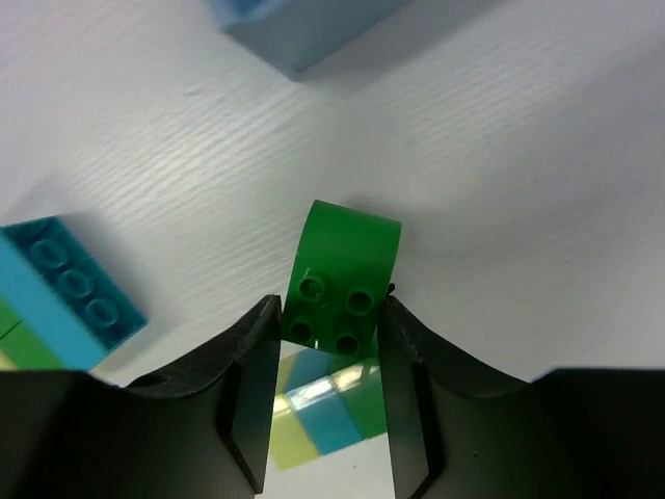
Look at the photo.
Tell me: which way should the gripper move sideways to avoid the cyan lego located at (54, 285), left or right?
right
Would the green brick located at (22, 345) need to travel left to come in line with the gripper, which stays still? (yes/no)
No.
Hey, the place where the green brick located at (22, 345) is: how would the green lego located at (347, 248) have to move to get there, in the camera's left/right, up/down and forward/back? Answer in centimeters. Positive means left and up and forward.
(12.8, -3.8, 2.8)
